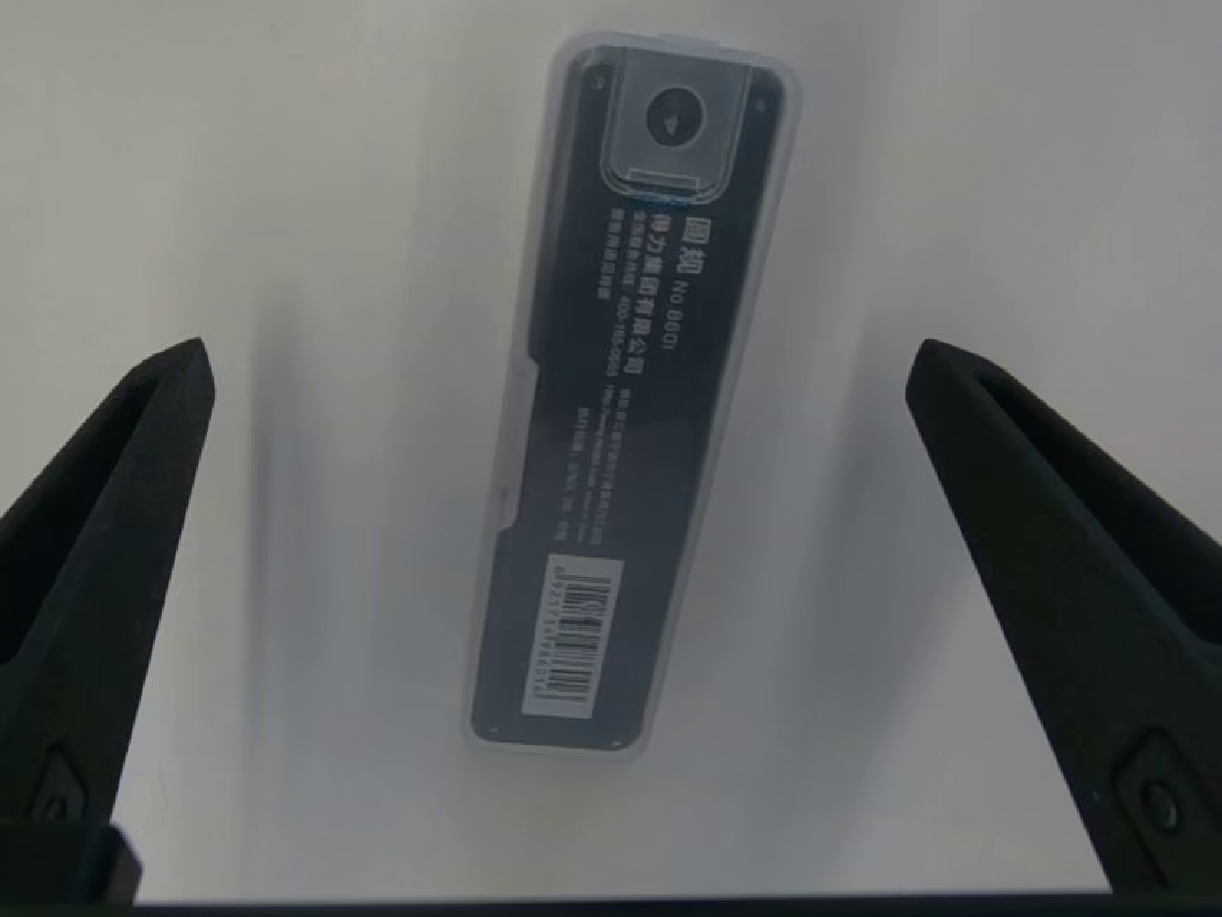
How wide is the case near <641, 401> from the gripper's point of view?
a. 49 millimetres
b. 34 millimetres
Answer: b
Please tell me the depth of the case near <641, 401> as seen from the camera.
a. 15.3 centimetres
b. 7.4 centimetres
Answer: a
